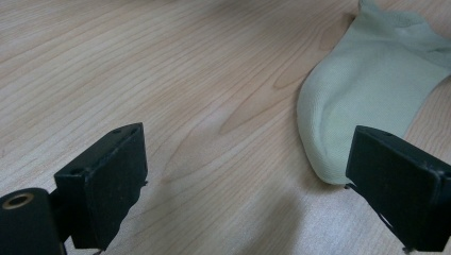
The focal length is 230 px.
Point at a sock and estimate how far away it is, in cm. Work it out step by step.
Position in the image: (370, 83)
Opposite edges: (321, 60), (408, 126)
Span in the image = √((408 − 321)² + (126 − 60)²) = 109 px
Actual span ≈ 7.0 cm
Depth = focal length × actual span ÷ span in the image = 230 × 7.0 ÷ 109 = 14.8 cm
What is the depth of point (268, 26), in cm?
18.3
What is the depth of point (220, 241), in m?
0.102
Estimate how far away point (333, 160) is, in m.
0.121
